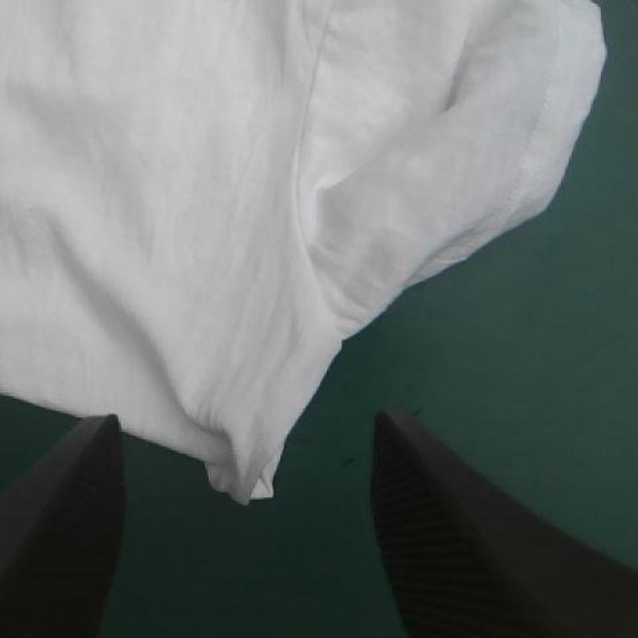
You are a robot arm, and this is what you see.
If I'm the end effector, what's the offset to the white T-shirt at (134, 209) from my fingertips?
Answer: left: 41 mm, then up: 10 mm, then forward: 154 mm
